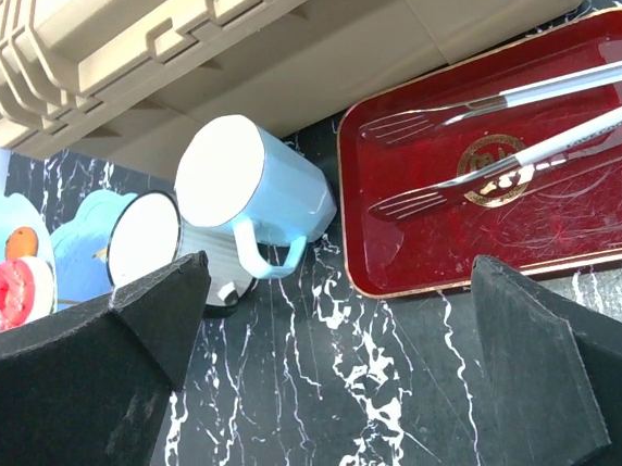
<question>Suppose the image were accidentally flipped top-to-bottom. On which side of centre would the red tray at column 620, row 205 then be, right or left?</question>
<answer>Right.</answer>
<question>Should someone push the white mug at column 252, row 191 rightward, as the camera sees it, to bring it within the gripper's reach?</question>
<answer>Yes.</answer>
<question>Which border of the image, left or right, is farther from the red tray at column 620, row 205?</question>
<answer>Left.</answer>
